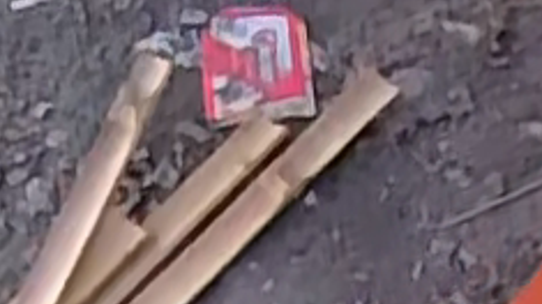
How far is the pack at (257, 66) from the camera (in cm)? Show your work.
Edge pixels: (237, 6), (237, 124)
Real size ≈ 8.3 cm
Size in pixels = 124 − 6 = 118 px
Focal length ≈ 1350 px
Distance = focal length × real size ÷ size in pixels = 1350 × 8.3 ÷ 118 = 95.0 cm
